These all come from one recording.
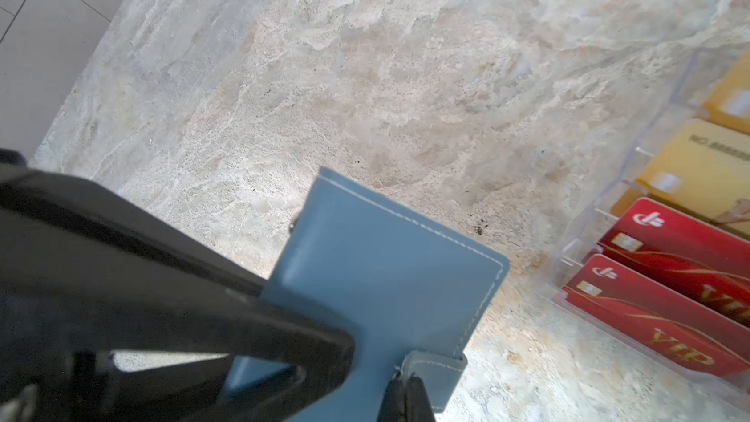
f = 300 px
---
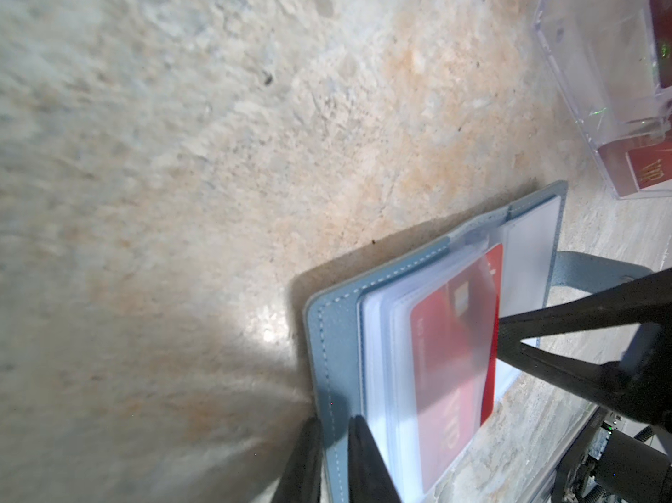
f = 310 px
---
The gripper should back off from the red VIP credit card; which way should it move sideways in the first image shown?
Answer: left
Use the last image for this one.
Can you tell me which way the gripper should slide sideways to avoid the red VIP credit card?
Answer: left
